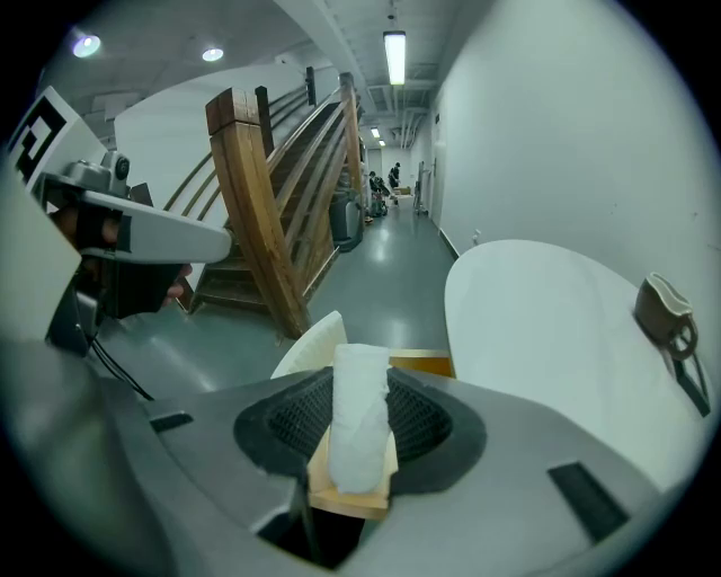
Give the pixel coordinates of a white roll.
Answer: (x=361, y=433)
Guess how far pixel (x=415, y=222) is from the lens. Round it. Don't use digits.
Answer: two hundred ninety-six centimetres
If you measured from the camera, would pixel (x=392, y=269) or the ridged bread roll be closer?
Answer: not in frame
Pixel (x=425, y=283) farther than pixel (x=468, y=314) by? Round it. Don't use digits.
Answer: one hundred thirty centimetres
